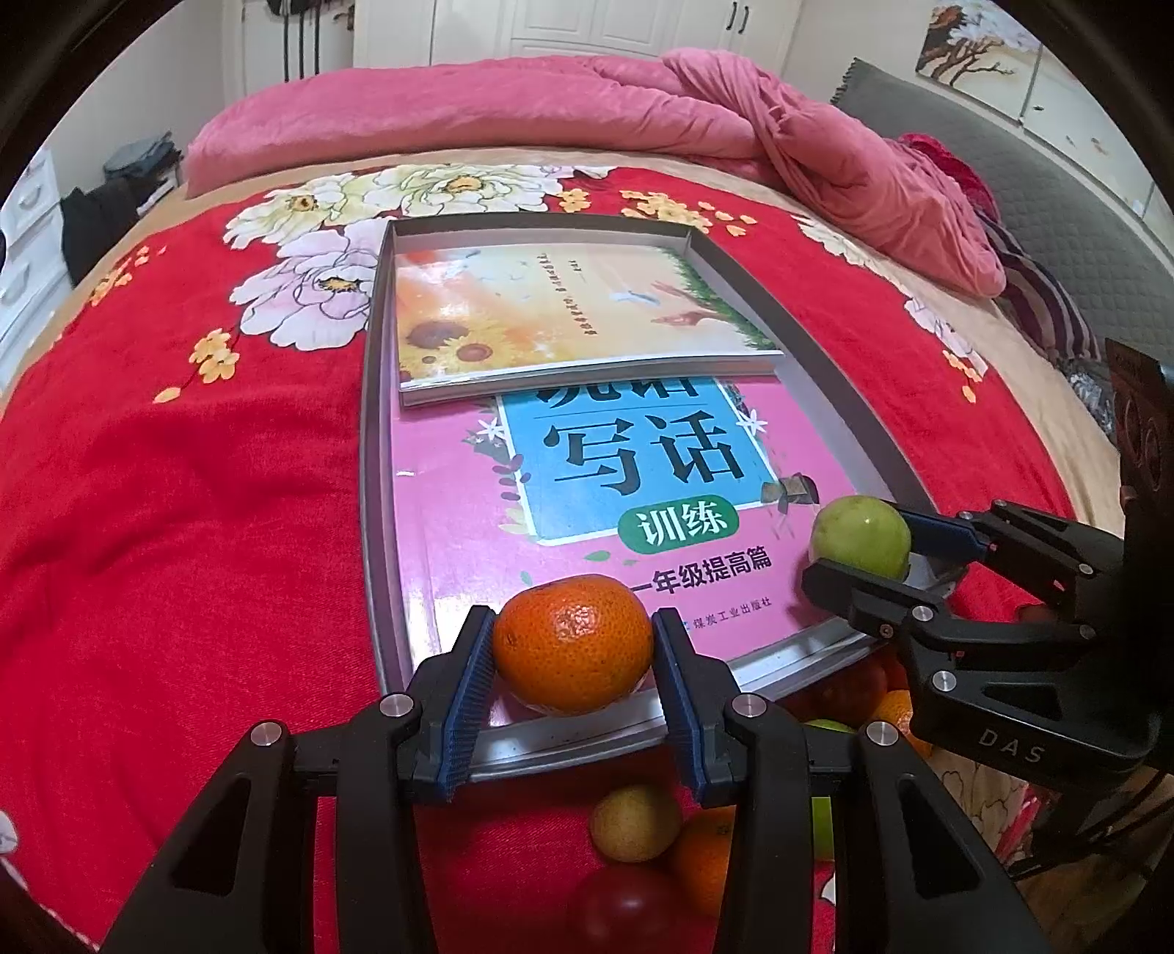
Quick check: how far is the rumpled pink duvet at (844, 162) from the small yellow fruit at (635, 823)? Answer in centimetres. Roughly 73.7 cm in a straight line.
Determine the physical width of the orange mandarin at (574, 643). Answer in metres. The orange mandarin at (574, 643): about 0.039 m.
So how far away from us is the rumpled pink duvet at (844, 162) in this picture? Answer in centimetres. Roughly 41.4 cm.
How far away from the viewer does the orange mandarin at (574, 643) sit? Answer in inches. Approximately 3.9 in.
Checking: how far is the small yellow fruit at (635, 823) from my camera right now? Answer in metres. Depth: 0.101 m.
